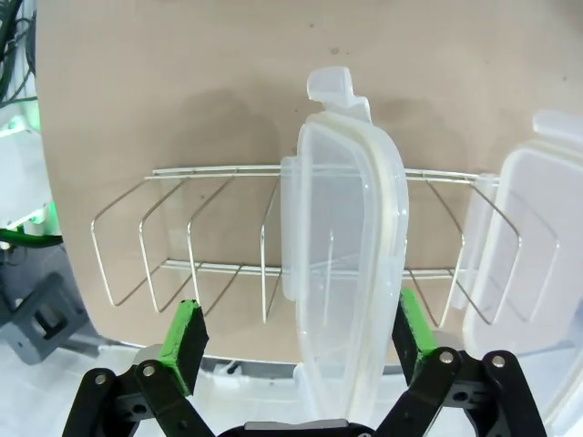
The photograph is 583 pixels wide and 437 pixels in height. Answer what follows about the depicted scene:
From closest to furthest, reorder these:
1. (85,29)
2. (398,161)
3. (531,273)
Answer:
(398,161), (85,29), (531,273)

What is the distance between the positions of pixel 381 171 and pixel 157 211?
0.233m

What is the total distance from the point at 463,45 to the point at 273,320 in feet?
0.975

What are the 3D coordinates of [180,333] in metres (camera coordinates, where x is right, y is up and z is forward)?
(-0.040, -0.039, 0.110)

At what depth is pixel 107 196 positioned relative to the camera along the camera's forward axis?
28.3 centimetres

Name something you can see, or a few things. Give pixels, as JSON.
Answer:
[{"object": "wire rack", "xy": [182, 246]}]

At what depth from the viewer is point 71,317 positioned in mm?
1481

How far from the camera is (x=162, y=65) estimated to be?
0.765 feet

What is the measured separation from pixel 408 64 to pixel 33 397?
2.080 metres

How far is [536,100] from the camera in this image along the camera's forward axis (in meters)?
0.210

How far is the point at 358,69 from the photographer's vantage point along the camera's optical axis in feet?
0.730

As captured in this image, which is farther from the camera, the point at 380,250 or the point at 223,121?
the point at 223,121

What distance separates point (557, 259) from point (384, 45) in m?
0.270

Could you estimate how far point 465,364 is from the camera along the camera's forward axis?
0.293 ft

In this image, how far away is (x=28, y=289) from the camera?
1606 millimetres

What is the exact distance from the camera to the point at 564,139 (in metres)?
0.145

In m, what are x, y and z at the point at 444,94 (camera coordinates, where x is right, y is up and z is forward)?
(0.116, 0.099, 0.221)

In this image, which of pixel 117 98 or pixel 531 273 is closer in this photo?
pixel 117 98
